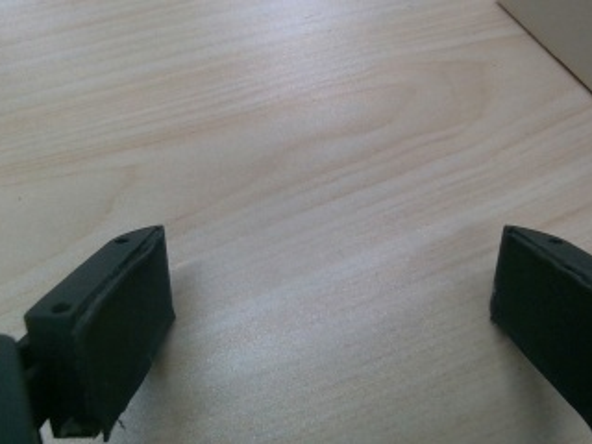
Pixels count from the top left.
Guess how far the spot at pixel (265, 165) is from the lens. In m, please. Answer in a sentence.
In this image, the depth of the spot at pixel (265, 165) is roughly 0.155 m.
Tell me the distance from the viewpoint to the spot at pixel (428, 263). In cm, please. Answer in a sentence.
The range from the camera to the spot at pixel (428, 263) is 13.6 cm.
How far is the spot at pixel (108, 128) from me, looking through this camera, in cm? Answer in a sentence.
Looking through the camera, the spot at pixel (108, 128) is about 16.3 cm away.
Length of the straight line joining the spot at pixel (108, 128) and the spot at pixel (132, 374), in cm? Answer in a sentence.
The straight-line distance between the spot at pixel (108, 128) and the spot at pixel (132, 374) is 11.9 cm.
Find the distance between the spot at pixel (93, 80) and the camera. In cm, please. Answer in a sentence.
From the lens, the spot at pixel (93, 80) is about 17.6 cm away.
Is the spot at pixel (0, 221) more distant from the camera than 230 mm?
No
